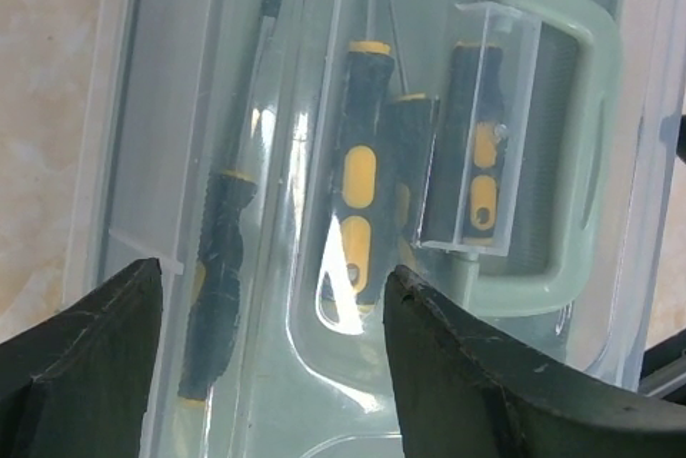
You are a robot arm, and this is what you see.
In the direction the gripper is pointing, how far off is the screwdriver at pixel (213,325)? About 13mm along the axis.
